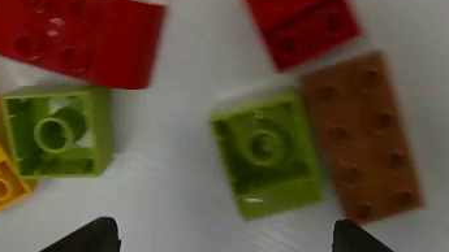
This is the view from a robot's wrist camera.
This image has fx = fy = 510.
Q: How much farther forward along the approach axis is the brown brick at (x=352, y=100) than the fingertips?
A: 2in.
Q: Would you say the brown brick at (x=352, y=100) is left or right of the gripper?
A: The answer is right.
